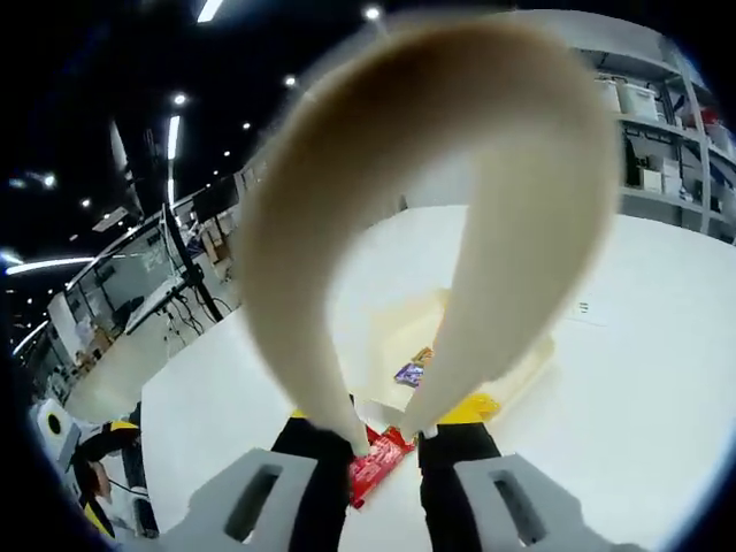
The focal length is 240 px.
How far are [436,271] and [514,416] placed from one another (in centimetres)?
33.6

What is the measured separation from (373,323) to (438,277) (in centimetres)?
16.3

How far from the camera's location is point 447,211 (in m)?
0.888

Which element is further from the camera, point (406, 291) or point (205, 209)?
point (205, 209)

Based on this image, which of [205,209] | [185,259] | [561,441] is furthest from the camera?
[205,209]

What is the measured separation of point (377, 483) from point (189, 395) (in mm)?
379

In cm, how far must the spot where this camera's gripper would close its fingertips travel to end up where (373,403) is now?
13.7

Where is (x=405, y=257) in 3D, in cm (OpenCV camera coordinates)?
(5.8, -7.2, 58.5)

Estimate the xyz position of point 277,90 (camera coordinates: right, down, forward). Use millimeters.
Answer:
(-1581, -2996, 2523)

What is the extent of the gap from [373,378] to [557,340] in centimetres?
23.7

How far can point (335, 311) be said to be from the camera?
44.6 centimetres

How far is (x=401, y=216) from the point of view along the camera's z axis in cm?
96.9

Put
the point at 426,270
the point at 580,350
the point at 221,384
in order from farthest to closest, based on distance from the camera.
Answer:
1. the point at 426,270
2. the point at 221,384
3. the point at 580,350

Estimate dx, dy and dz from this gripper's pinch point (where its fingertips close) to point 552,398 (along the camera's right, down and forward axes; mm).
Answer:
(163, 58, 54)

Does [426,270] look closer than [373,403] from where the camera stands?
No

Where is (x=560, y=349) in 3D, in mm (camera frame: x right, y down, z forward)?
(216, 75, 227)

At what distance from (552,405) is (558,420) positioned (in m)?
0.019

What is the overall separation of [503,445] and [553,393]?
0.079m

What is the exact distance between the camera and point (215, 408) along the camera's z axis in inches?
10.73

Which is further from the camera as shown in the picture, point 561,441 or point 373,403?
point 373,403

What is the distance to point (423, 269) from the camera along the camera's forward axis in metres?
0.503

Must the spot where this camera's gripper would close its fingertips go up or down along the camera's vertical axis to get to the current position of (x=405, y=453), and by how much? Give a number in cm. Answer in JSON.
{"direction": "down", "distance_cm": 9.8}

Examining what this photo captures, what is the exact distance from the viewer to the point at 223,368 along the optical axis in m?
0.361

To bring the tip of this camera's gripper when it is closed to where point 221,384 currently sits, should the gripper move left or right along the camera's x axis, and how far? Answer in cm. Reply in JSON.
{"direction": "left", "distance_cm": 28.4}

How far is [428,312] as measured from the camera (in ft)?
1.140

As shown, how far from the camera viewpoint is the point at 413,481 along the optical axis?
0.159 meters

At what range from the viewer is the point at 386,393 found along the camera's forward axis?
9.62 inches
